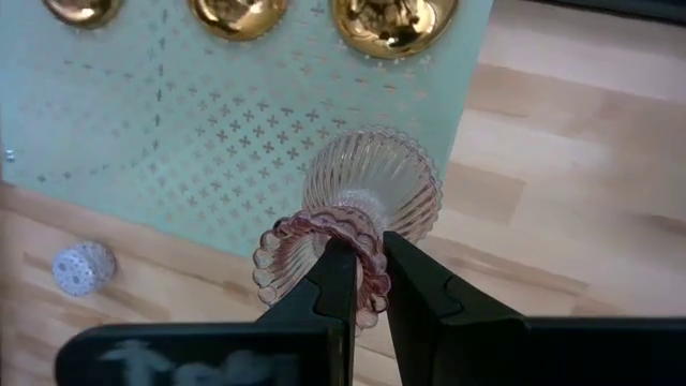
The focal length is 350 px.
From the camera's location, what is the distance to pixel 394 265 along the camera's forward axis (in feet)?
0.276

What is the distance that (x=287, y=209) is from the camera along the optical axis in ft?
0.707

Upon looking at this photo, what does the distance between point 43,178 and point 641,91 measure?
18.34 inches

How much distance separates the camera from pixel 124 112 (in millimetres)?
230

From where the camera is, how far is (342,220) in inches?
3.82

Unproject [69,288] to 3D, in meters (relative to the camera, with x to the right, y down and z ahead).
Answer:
(-0.324, 0.114, 0.409)

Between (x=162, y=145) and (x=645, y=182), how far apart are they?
37.3 cm

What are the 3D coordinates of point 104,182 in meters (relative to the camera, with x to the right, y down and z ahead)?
(-0.169, -0.007, 0.246)

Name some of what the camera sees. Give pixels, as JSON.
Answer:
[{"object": "pink ribbed glass holder", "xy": [359, 209]}]

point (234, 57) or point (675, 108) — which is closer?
point (234, 57)

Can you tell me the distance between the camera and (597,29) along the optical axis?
10.62 inches

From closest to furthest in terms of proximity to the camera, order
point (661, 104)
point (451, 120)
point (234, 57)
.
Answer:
point (451, 120) → point (234, 57) → point (661, 104)

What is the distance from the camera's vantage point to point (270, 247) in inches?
3.94

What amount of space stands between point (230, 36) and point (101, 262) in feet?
1.173

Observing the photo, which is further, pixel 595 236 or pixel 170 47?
pixel 595 236

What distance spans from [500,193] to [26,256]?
1.991 feet

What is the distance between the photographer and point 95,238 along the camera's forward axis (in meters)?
0.438

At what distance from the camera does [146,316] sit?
0.445 m
